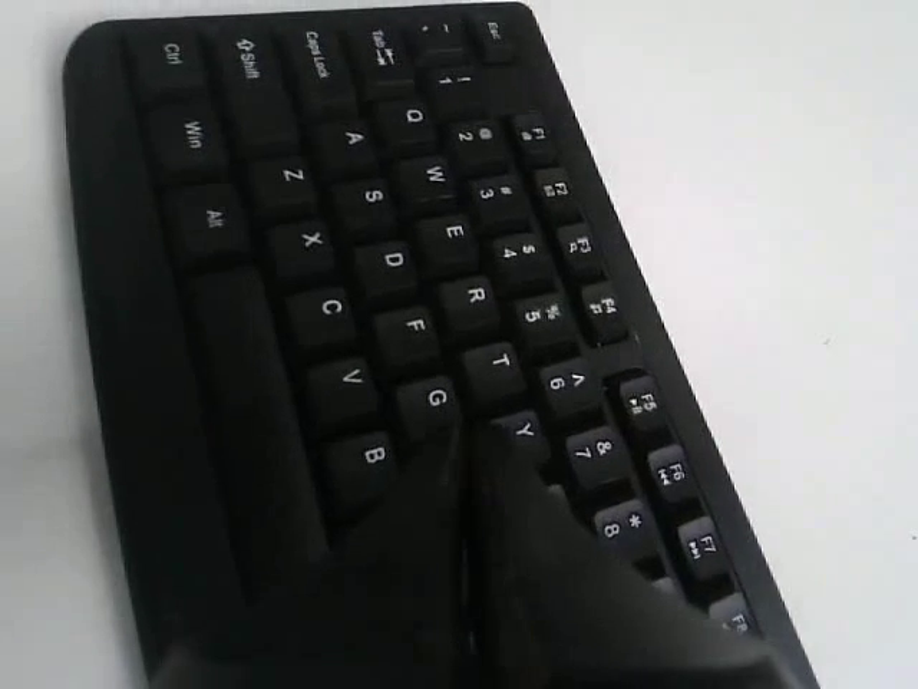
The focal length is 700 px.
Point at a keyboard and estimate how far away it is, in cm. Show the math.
Location: (352, 240)
Edge pixels: (93, 370), (670, 343)
Span in the image = √((670 − 93)² + (370 − 343)²) = 578 px
True span ≈ 14.9 cm
Distance = focal length × true span / span in the image = 700 × 14.9 / 578 = 18.0 cm
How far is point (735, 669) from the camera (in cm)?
5.1
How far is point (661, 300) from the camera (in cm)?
23.2
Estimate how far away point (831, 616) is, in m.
0.211
